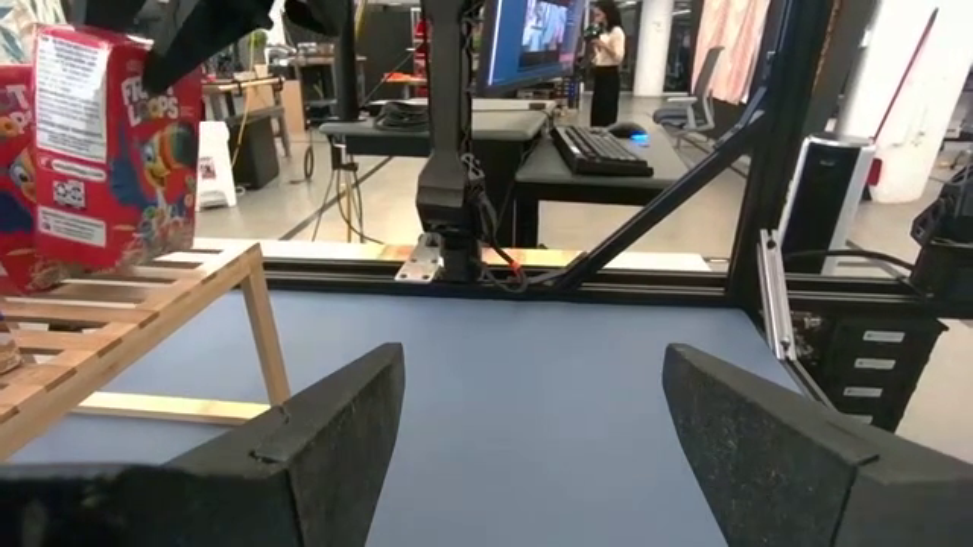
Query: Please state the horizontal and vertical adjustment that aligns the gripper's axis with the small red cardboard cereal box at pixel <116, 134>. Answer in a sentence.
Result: It's 8.1 inches to the left and 1.5 inches up in the gripper's frame.
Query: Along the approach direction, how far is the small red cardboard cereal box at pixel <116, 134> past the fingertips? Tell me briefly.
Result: About 6.5 inches along the axis.
